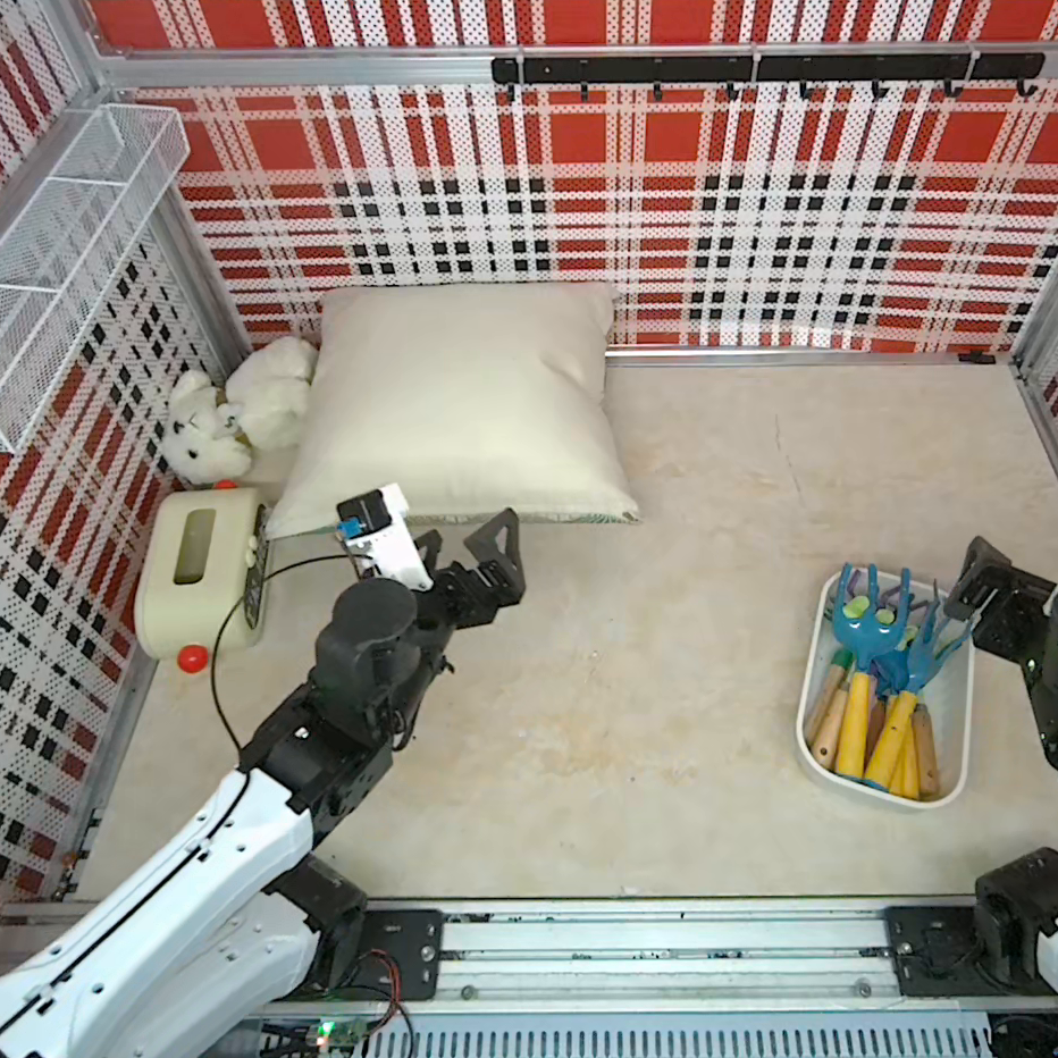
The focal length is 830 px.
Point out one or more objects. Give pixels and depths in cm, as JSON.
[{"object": "dark green hoe wooden handle", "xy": [930, 783], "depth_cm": 82.8}, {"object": "white plush toy", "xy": [215, 431], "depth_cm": 105.0}]
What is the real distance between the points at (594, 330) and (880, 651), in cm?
55.4
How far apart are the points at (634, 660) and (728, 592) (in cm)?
14.7
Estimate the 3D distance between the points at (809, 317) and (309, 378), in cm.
72.7
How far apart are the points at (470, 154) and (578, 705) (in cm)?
66.8
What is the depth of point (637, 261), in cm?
117.6
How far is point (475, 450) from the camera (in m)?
0.978
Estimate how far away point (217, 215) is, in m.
1.096
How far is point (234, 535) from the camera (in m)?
0.929
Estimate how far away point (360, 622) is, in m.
0.566
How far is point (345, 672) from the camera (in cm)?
55.4
